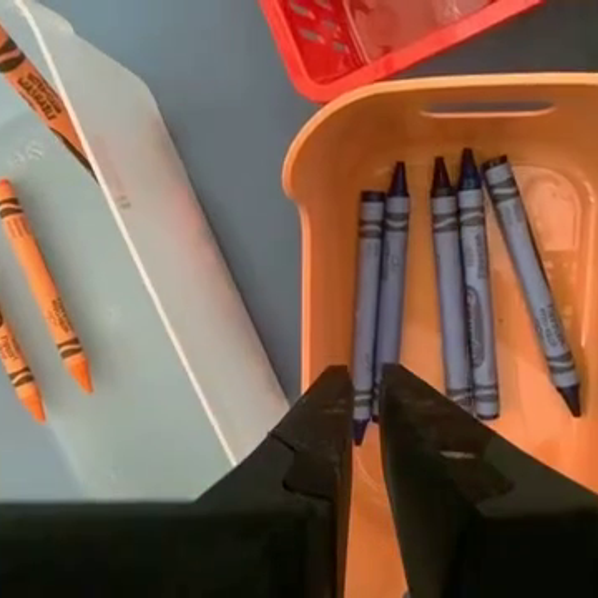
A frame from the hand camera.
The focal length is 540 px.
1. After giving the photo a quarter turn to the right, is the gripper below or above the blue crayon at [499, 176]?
above
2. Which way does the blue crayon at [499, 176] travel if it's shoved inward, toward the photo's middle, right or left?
left
